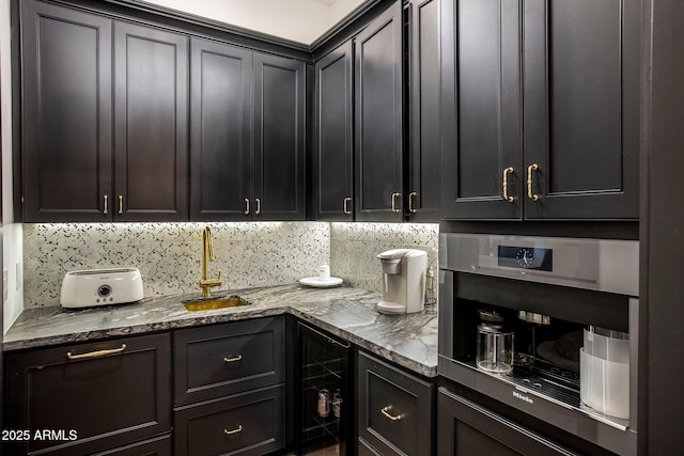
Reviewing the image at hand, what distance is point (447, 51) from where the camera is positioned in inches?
53.2

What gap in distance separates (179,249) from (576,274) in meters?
2.39

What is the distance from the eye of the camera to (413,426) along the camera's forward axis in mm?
1464

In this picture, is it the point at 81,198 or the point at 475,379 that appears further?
the point at 81,198

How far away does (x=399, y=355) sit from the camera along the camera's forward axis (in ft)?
4.93

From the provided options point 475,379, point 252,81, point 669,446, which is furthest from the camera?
point 252,81

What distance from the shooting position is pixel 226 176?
2520 mm

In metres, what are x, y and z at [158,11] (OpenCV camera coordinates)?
(-1.05, -1.24, 2.26)

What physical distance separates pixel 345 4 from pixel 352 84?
1110mm

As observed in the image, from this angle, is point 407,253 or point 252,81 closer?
point 407,253

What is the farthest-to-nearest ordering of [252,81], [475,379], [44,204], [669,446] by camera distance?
[252,81]
[44,204]
[475,379]
[669,446]

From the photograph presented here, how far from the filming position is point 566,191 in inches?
40.0

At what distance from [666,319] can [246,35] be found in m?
2.65

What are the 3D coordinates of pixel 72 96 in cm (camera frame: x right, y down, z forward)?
(-141, -69, 207)

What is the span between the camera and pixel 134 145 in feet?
7.34

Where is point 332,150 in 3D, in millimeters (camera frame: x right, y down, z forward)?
(-59, -505, 2553)

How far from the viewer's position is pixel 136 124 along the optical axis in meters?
2.24

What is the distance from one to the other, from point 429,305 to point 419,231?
1.45 ft

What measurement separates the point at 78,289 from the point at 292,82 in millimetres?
1826

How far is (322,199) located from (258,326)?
0.94 m

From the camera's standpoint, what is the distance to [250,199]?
2.60 metres

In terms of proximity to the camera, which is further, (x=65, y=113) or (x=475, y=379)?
(x=65, y=113)

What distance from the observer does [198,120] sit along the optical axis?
2414mm
